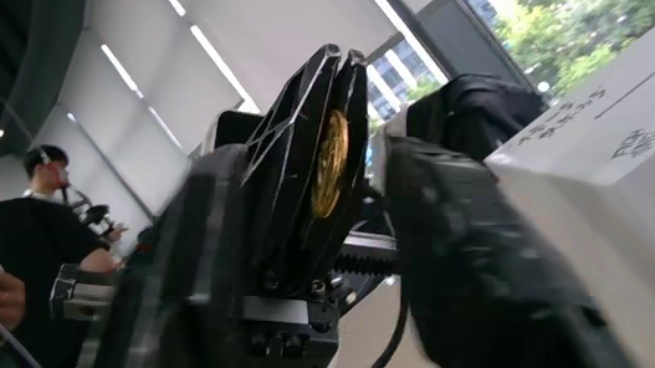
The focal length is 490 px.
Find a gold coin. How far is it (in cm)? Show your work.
Position in the image: (331, 163)
Endpoints: (319, 218), (343, 113)
Apparent span = √((343 - 319)² + (218 - 113)²) = 108 px
Actual span ≈ 2.5 cm
Distance = focal length × actual span / apparent span = 490 × 2.5 / 108 = 11.3 cm
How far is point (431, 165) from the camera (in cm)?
8.0
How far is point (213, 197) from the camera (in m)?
0.074
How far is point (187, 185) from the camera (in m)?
0.077
